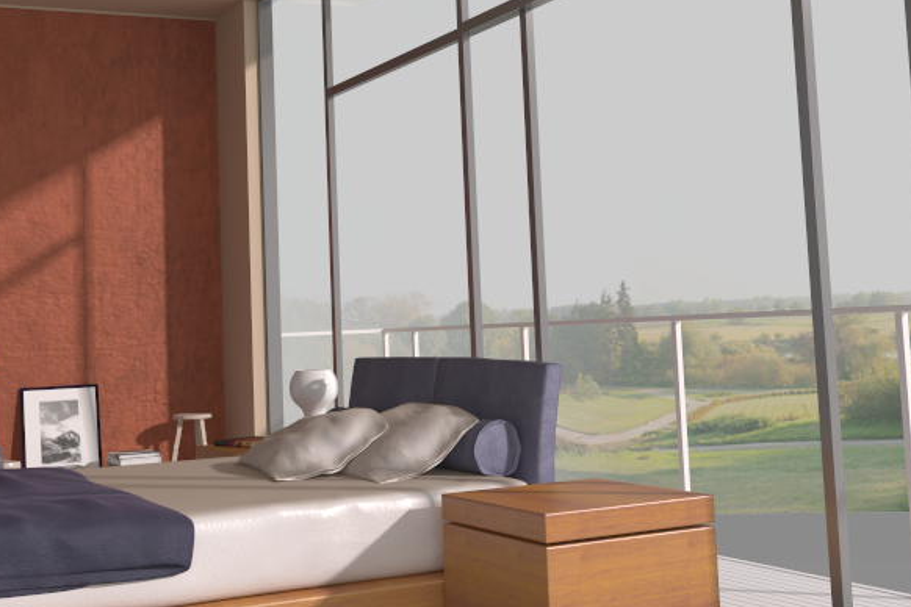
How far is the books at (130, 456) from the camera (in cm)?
819.9
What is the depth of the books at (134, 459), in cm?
819.1
